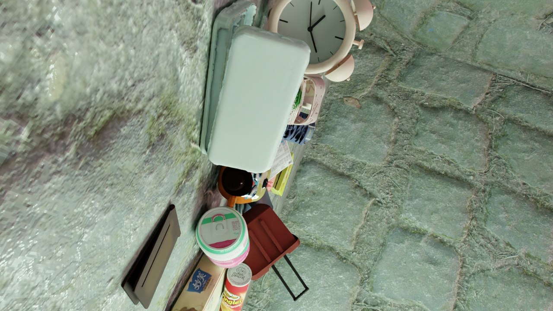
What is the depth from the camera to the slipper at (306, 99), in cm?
74.8
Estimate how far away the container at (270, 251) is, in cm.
91.2
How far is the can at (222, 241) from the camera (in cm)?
73.2
